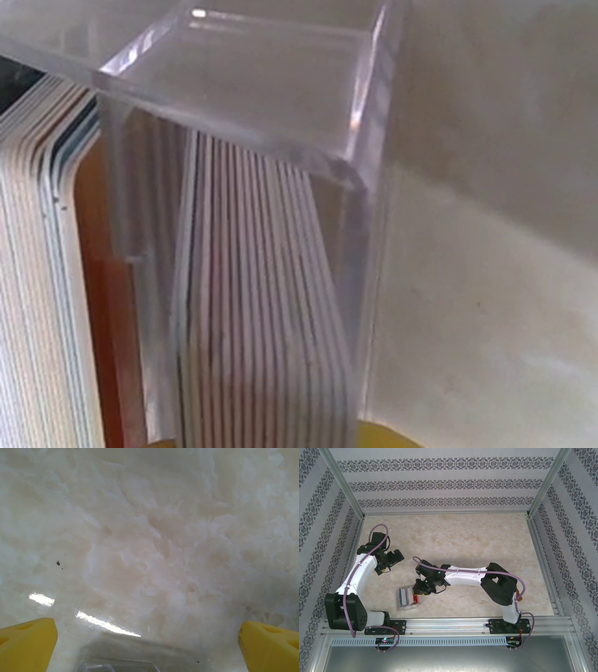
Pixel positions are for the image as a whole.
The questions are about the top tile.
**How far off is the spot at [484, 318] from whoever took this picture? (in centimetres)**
13 centimetres

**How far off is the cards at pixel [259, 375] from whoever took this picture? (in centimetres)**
6 centimetres

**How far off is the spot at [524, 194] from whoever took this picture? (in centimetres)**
12 centimetres

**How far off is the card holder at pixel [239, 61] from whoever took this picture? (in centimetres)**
9 centimetres

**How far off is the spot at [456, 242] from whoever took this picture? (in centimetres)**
13 centimetres

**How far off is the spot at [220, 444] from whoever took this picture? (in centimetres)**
7 centimetres

